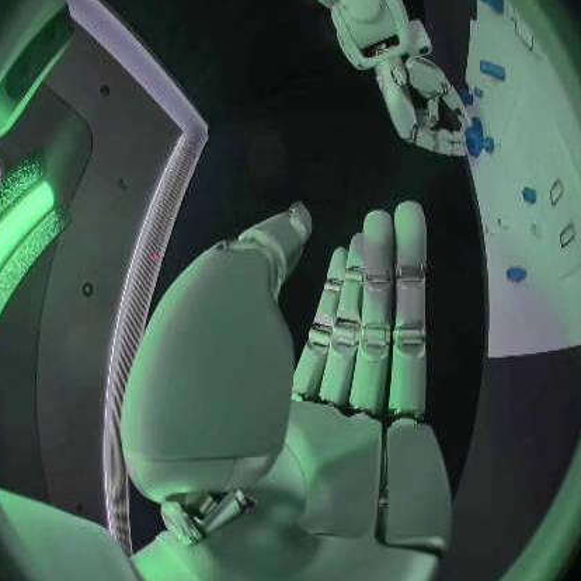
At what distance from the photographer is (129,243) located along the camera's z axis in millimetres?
907

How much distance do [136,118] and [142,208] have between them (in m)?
0.492

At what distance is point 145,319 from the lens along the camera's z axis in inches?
38.51

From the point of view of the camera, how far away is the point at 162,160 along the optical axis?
1033 mm

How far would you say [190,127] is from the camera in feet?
3.790

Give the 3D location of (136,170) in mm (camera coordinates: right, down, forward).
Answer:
(-962, -609, 876)

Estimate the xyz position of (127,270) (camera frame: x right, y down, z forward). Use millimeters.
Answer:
(-991, -98, 903)

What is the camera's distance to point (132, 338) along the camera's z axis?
907mm

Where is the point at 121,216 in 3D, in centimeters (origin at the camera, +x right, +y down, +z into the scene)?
(-100.0, -35.2, 83.2)

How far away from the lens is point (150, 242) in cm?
101.5

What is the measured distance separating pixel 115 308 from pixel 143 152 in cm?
81.5

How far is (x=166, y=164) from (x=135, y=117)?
0.359 m

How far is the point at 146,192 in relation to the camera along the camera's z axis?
97.1 cm

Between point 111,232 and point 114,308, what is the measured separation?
1.171 feet

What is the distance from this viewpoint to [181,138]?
1.139m

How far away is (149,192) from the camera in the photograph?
99.1cm
